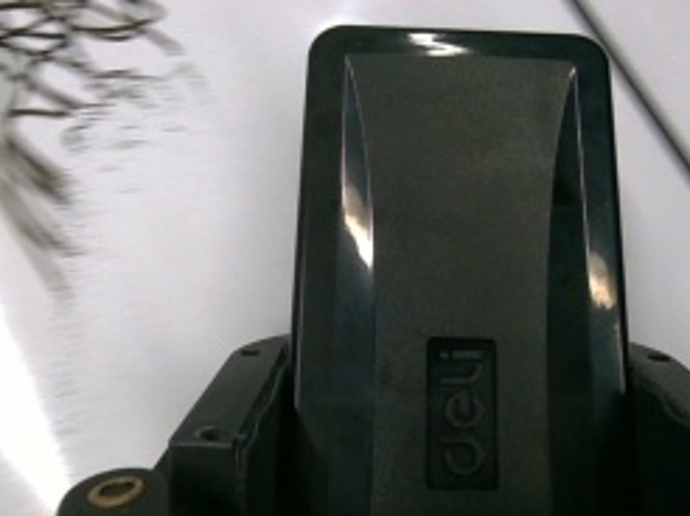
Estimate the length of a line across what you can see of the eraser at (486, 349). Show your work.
Real span ≈ 4.2 cm
Edges: (295, 349), (624, 349)
Span in the image = 624 - 295 = 329 px
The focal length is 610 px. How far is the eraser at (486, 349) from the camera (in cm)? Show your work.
Distance = focal length × real span / span in the image = 610 × 4.2 / 329 = 7.8 cm
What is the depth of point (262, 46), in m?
0.127
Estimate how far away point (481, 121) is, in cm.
8.4
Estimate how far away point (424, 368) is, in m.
0.077
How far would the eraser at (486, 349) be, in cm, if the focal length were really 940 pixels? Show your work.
Distance = focal length × real span / span in the image = 940 × 4.2 / 329 = 12.0 cm
